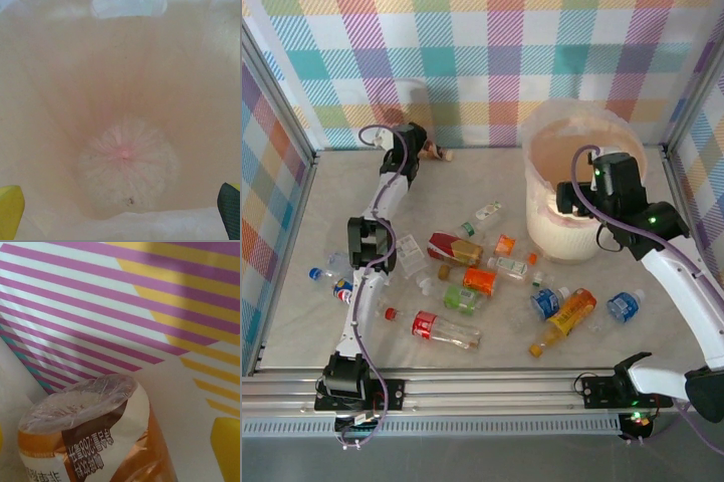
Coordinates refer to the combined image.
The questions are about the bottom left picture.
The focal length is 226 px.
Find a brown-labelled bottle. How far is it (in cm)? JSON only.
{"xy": [90, 419], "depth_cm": 8.0}
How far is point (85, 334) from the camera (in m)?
0.114
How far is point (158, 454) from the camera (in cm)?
8.3
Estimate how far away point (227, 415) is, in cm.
10.3
